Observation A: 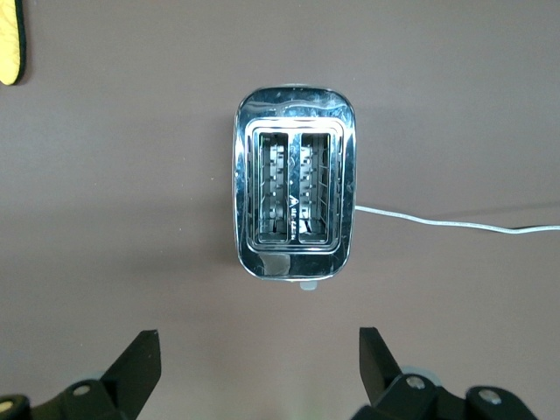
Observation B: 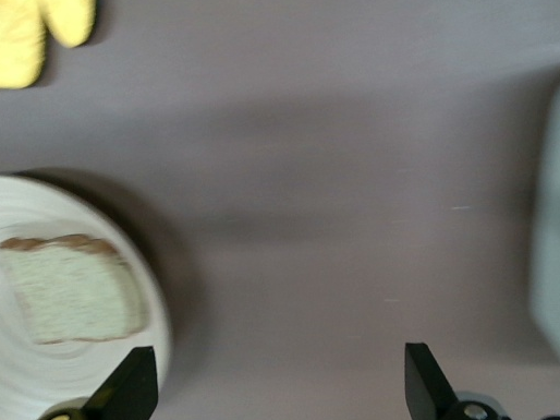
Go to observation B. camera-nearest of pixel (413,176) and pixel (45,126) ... pixel (413,176)
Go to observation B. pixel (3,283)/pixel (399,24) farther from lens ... pixel (3,283)
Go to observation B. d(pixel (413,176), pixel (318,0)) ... 0.169 m
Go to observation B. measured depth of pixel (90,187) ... 0.440 m
